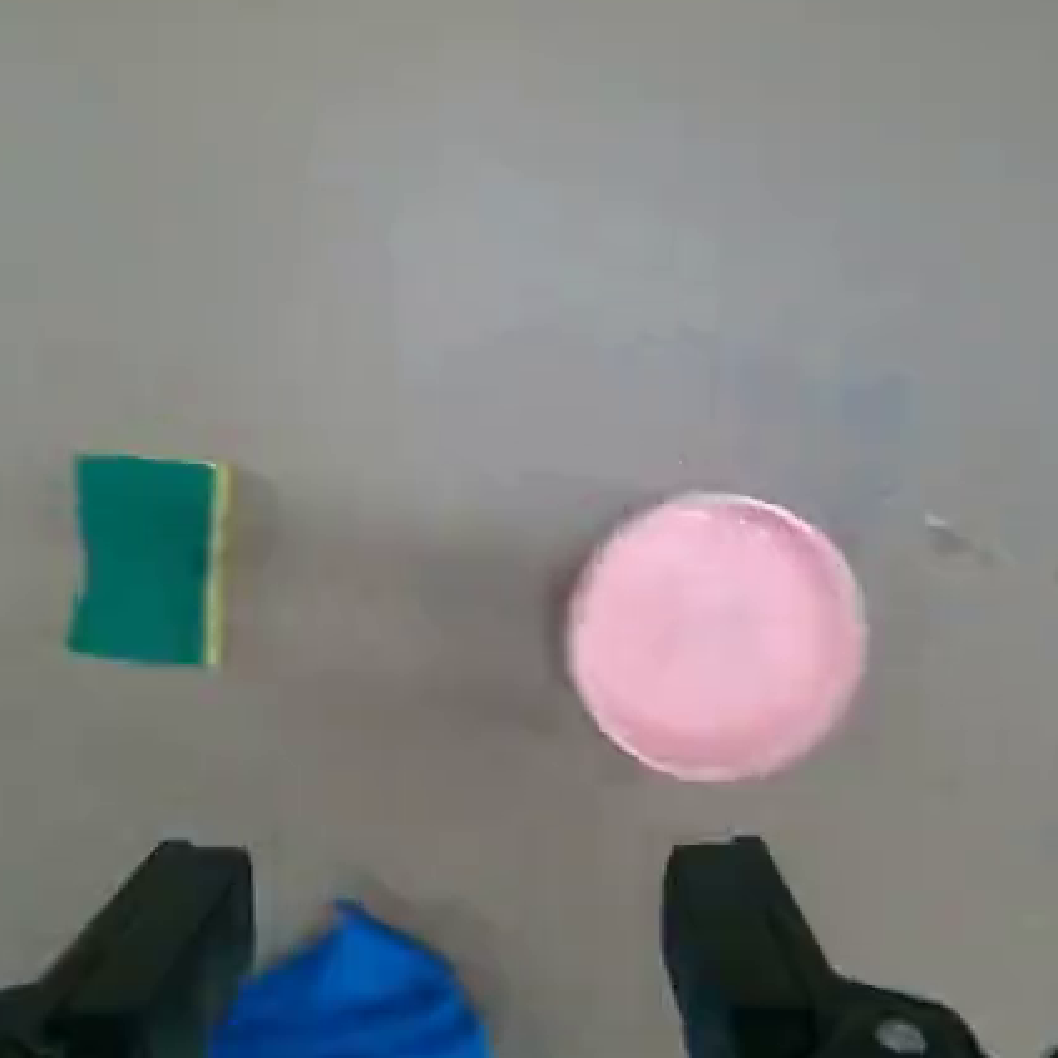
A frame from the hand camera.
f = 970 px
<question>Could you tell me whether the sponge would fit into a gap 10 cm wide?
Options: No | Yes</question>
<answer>Yes</answer>
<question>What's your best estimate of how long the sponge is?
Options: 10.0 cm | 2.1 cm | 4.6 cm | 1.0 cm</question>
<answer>10.0 cm</answer>
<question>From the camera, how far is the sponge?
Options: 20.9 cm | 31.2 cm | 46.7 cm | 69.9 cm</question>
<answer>46.7 cm</answer>
